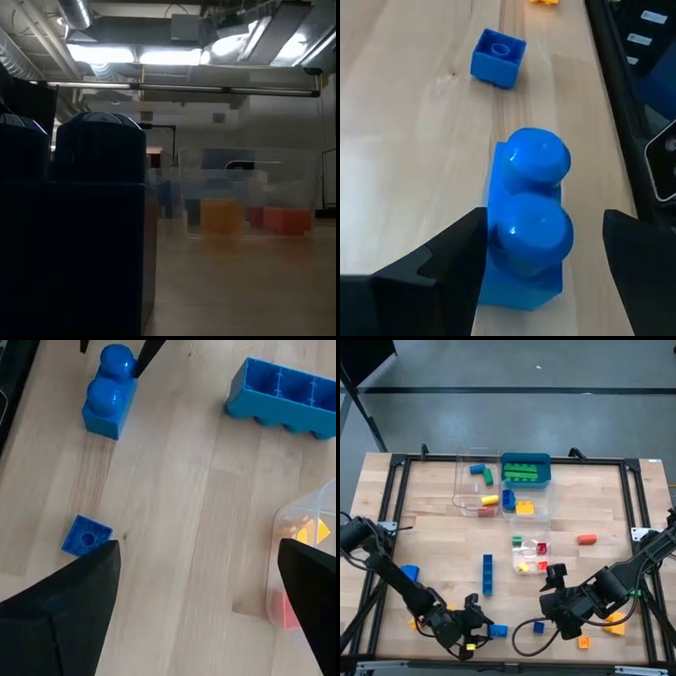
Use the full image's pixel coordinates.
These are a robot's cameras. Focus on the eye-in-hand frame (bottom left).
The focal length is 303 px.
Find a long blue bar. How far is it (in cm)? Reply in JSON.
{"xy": [301, 401], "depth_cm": 26.8}
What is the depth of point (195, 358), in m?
0.312
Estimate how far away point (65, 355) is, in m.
0.291
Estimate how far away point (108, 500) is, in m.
0.277
